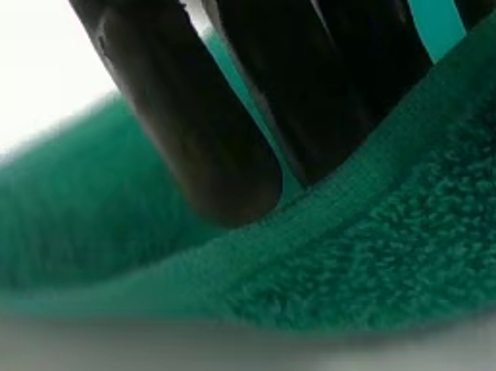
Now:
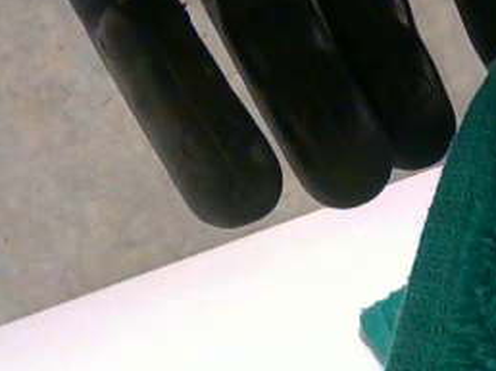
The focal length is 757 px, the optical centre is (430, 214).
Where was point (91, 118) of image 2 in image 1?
out of view
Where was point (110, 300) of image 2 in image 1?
out of view
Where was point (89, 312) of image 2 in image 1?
out of view
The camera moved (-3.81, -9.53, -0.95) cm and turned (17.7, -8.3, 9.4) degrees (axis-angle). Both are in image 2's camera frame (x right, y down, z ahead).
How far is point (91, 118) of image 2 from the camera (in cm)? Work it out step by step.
Match in image 1: out of view, so can't triangulate
Depth by eye ≈ 62.7 cm
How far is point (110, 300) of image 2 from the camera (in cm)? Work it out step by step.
Match in image 1: out of view, so can't triangulate
Depth by eye ≈ 62.3 cm
